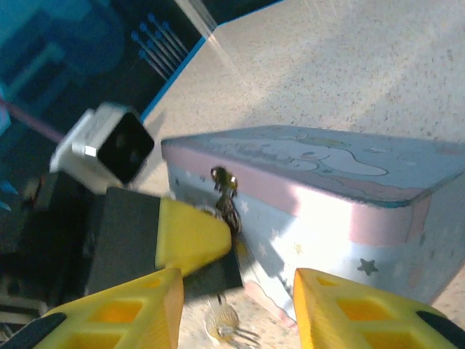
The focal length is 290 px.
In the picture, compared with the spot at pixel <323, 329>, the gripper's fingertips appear higher.
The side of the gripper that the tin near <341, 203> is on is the right.
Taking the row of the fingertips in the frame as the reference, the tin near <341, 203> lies above it.
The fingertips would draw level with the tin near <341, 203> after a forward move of 16 mm.
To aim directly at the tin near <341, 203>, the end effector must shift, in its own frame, up.
